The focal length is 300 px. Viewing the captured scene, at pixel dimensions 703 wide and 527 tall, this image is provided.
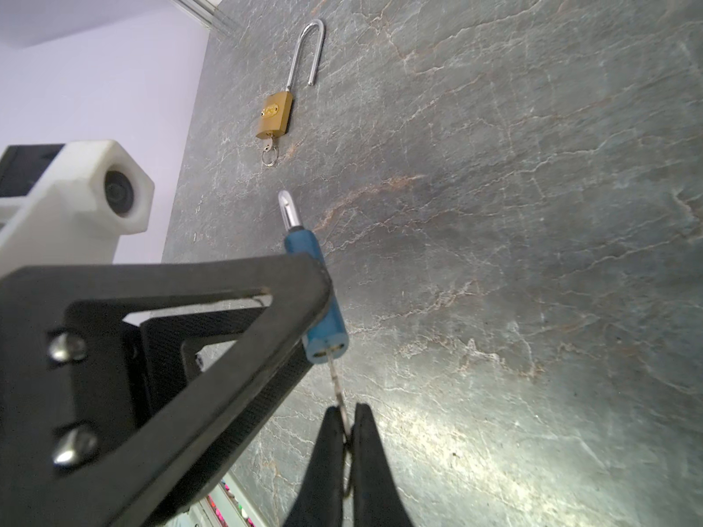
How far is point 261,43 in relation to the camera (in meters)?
0.442

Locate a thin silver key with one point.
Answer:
[336,379]

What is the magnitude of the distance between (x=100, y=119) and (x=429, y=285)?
705mm

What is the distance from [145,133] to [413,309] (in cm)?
68.8

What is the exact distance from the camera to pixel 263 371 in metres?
0.077

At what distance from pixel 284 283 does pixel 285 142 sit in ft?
1.016

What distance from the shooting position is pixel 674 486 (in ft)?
0.398

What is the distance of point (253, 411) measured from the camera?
11.0cm

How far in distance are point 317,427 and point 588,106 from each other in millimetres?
273

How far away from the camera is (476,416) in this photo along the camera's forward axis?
0.563ft

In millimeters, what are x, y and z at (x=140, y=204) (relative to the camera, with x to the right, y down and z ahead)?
(-100, -26, 137)

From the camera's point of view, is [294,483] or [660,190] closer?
[660,190]

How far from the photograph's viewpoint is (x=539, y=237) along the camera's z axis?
163 mm

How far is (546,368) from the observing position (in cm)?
15.3

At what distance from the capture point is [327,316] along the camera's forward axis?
3.57 inches

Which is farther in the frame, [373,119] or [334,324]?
[373,119]

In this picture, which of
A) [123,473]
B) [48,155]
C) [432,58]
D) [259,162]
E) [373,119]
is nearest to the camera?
[123,473]

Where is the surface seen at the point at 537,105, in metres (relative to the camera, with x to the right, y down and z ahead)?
(0.108, -0.087, 0.172)
